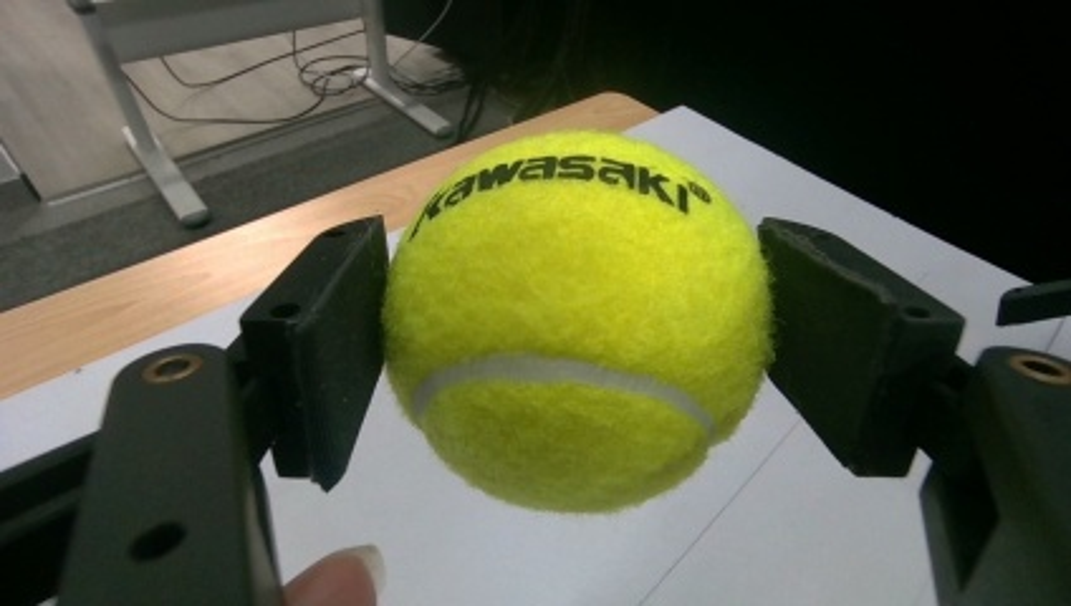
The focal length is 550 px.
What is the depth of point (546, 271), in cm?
8.1
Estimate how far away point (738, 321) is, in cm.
8.8
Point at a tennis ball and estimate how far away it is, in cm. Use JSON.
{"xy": [577, 309], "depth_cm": 8.0}
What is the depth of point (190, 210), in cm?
140.1
